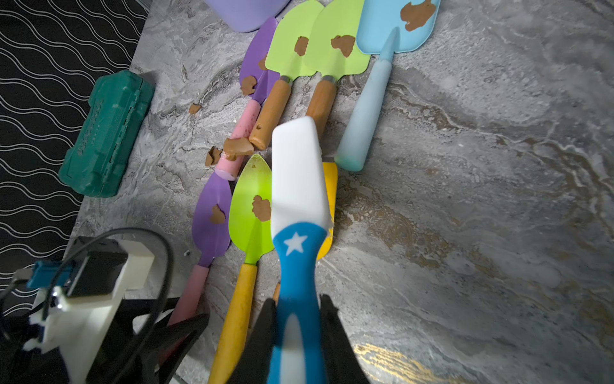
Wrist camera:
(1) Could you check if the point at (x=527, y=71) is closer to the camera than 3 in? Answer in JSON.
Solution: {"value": false}
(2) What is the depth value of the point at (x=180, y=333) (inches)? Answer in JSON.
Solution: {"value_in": 8.3}
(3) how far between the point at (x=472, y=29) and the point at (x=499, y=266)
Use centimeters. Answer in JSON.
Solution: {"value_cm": 17.9}
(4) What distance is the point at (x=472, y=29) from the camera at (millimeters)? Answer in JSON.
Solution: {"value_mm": 183}
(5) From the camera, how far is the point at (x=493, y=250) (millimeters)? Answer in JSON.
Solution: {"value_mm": 144}
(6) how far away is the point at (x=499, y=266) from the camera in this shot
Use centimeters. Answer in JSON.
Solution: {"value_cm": 14.1}
